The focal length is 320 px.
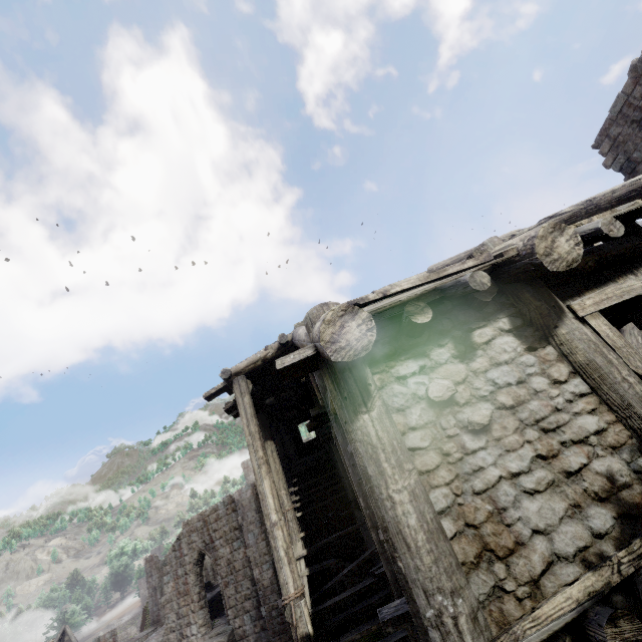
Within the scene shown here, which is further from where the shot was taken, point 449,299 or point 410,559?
point 449,299

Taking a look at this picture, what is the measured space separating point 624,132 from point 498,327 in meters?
14.2

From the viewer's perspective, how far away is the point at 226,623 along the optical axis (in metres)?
18.2

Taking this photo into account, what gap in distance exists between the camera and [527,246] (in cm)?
359

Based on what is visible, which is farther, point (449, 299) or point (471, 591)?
point (449, 299)

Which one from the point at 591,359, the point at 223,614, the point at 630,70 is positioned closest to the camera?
the point at 591,359

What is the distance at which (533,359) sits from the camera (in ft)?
12.0

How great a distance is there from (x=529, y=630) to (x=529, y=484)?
107 centimetres

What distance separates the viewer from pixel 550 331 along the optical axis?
375 centimetres

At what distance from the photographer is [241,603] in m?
17.4

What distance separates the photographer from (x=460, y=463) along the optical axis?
10.3 feet

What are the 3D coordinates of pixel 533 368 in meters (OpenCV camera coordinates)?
(2.39, 0.54, 3.61)

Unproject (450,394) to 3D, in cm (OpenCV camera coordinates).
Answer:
(138, 78, 340)

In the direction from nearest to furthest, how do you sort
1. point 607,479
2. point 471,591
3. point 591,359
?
point 471,591, point 607,479, point 591,359

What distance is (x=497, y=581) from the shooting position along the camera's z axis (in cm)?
263

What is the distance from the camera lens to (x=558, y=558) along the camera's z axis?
2691 mm

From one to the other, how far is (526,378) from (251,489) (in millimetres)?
18846

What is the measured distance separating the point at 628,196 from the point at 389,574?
624 cm

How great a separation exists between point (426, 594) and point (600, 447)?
86.2 inches

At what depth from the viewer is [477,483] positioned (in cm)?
303

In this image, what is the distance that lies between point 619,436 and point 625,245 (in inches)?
111

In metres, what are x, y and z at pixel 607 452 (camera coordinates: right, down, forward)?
(2.77, 1.28, 3.11)

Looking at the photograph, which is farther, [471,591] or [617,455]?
[617,455]
